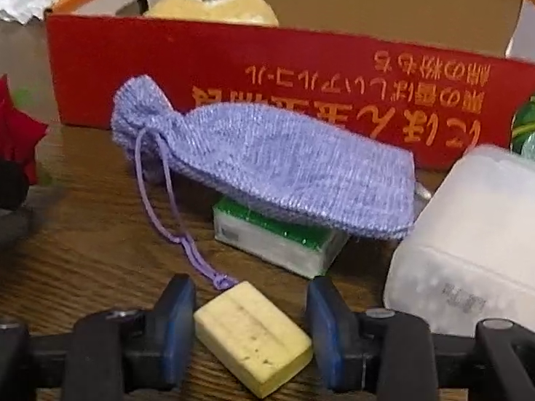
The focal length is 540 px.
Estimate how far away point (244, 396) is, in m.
0.160
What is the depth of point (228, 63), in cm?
27.4
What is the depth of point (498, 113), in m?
0.260
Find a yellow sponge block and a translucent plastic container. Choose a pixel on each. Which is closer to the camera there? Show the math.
Yellow sponge block: at (264, 349), depth ≈ 13.7 cm
Translucent plastic container: at (495, 244), depth ≈ 16.9 cm
Comparison: 13.7 < 16.9
Closer to the camera: yellow sponge block
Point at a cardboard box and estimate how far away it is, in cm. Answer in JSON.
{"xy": [426, 64], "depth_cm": 25.3}
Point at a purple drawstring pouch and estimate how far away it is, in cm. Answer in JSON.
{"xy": [296, 169], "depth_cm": 20.0}
